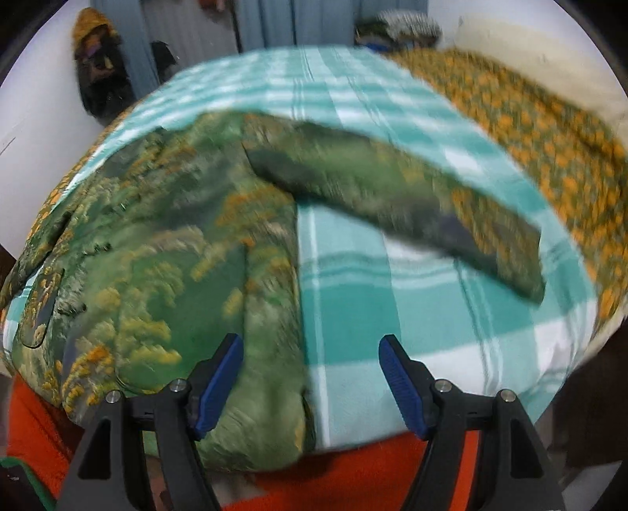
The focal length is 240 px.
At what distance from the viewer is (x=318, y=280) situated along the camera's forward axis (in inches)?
8.90

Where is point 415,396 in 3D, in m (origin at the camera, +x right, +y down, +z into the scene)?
(0.038, 0.045, 0.072)

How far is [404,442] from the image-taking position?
16.9 cm

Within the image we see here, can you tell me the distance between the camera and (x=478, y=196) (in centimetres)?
26.3

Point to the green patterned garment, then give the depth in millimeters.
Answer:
(157, 267), 208 millimeters

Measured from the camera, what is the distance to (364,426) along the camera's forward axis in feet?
0.544

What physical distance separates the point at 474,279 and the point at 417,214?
0.099m

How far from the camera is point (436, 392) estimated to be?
7.0 cm

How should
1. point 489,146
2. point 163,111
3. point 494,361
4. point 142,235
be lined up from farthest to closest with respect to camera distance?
point 163,111 > point 489,146 > point 142,235 > point 494,361

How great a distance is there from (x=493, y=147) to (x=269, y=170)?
20.65 inches

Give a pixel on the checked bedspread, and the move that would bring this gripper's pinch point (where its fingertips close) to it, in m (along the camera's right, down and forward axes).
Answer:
(393, 299), offset (0.077, -0.010, 0.087)

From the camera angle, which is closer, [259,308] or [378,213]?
[259,308]

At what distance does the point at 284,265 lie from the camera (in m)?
0.209

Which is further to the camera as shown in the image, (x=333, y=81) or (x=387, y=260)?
(x=333, y=81)

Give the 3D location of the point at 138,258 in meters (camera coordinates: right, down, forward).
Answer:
(-0.191, -0.013, 0.218)

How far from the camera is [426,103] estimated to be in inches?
20.69

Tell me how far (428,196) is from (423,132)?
289 mm

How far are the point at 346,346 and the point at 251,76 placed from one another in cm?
100.8

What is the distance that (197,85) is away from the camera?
29.48 inches
